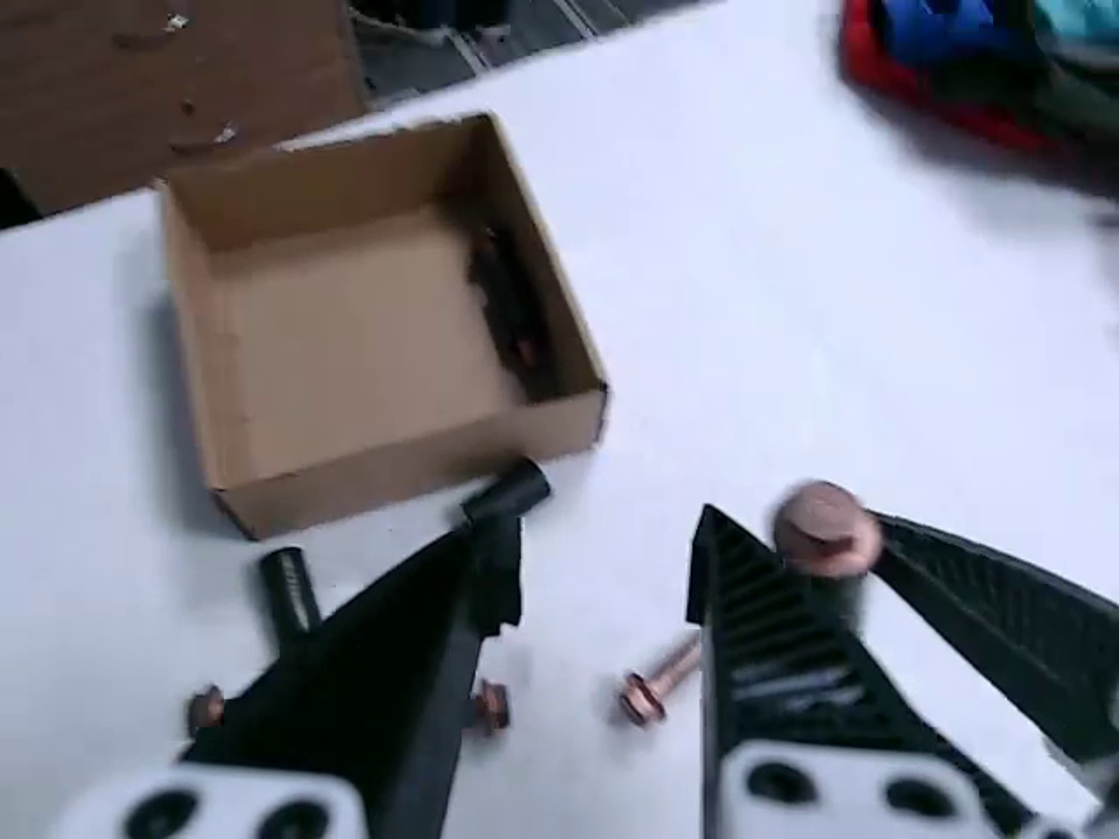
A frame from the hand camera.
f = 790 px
If a scanner bar swept this photo starting at its right side, which would it pass over sooner, the copper bolt at 492,700 or the small dark cylinder at 285,581?
1: the small dark cylinder
2: the copper bolt
2: the copper bolt
The arm sets a ruler down so it separates the small dark cylinder at 285,581 from the copper bolt at 492,700. Which side of the ruler is the small dark cylinder at 285,581 on in the image, right or left?
1: left
2: right
1: left
